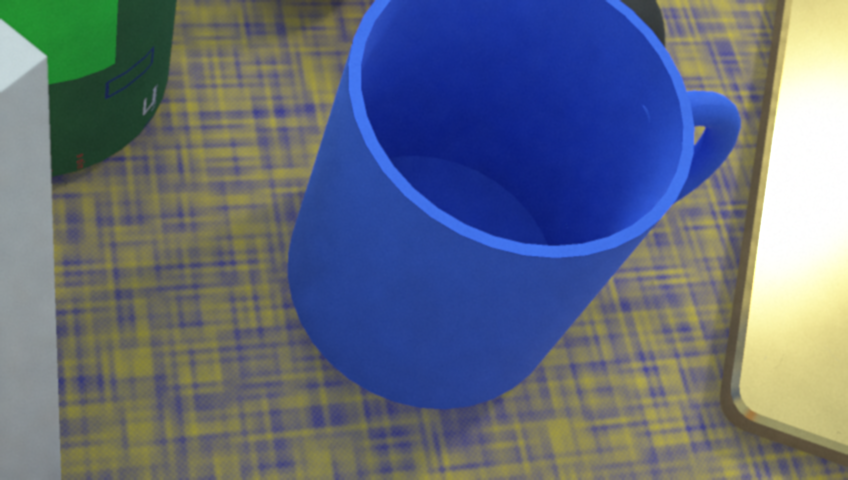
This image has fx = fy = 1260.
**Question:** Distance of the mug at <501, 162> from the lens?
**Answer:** around 41 cm

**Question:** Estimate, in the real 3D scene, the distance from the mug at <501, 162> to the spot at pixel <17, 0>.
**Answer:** around 17 cm

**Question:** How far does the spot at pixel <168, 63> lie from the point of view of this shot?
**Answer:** around 39 cm

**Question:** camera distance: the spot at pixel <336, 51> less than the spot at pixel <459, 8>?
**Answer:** no

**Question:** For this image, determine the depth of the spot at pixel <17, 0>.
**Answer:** around 30 cm

